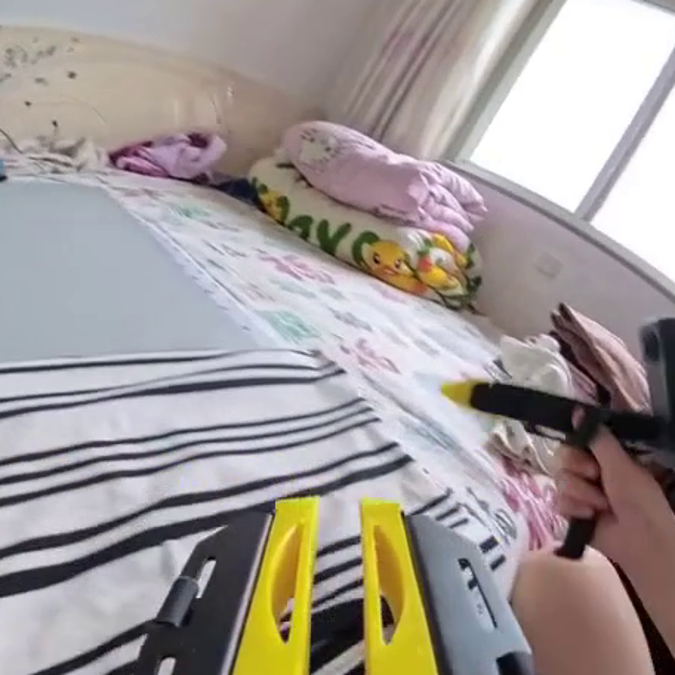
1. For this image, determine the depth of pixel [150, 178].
About 1885 mm.
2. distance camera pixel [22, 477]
Its depth is about 241 mm.
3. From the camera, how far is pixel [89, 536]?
221 mm.
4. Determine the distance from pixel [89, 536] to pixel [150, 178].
~2027 mm
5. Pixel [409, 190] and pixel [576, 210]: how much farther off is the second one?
About 436 mm.
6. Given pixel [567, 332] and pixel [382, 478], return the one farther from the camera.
Pixel [567, 332].
